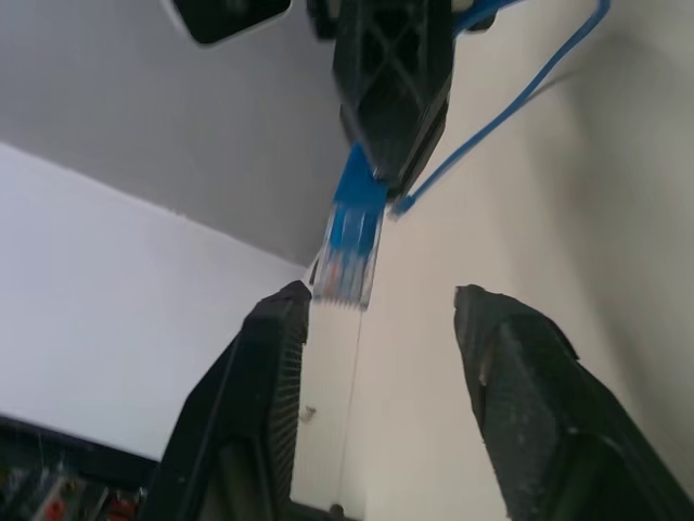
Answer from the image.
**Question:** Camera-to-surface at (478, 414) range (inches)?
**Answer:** 3.3 inches

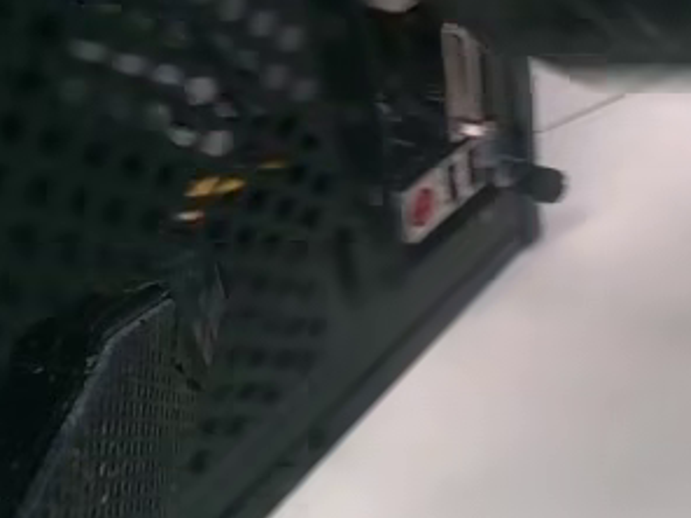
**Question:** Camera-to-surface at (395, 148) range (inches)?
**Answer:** 8.3 inches

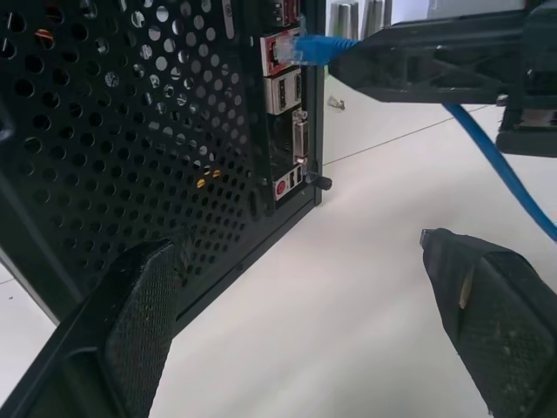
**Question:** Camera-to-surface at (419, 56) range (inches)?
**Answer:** 4.4 inches

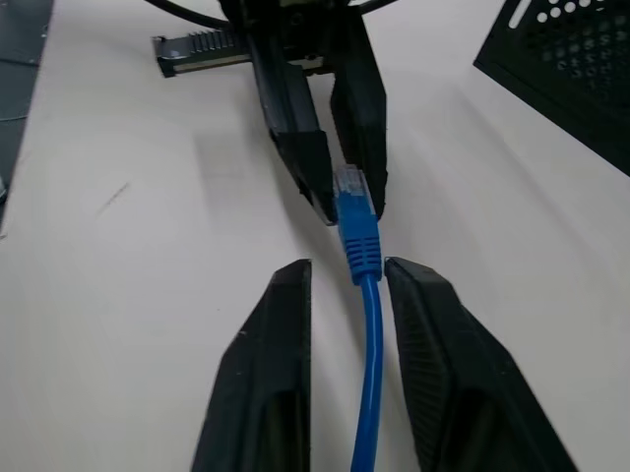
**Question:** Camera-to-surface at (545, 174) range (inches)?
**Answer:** 8.6 inches

